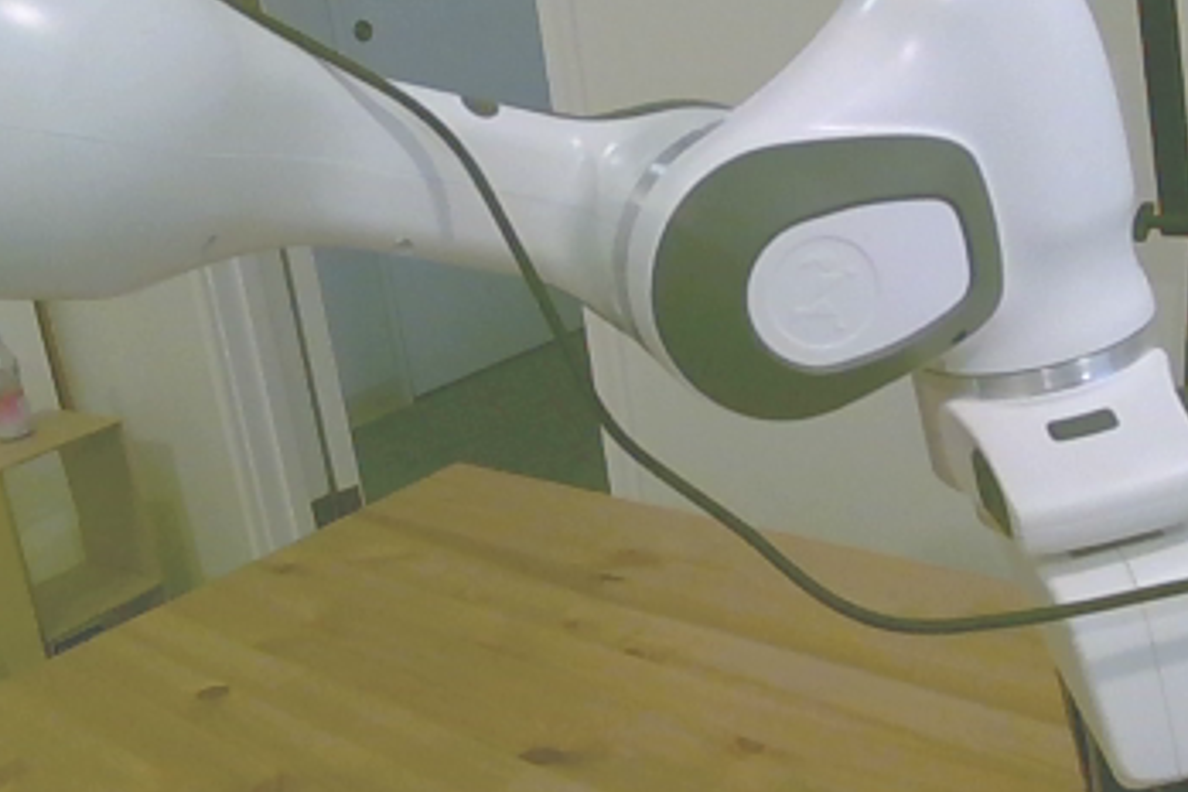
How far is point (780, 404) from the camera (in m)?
0.41
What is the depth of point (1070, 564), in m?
0.41
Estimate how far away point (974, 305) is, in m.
0.41
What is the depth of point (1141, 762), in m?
0.40
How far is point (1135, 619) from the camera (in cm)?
39.8
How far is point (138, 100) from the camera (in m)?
0.35
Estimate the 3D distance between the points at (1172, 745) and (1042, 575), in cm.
6.2
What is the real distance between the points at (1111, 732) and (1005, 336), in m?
0.12
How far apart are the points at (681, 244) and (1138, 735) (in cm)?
20.1
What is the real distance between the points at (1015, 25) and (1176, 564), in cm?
16.8
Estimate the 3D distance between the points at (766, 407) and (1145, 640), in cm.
13.1
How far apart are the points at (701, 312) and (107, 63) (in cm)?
17.3
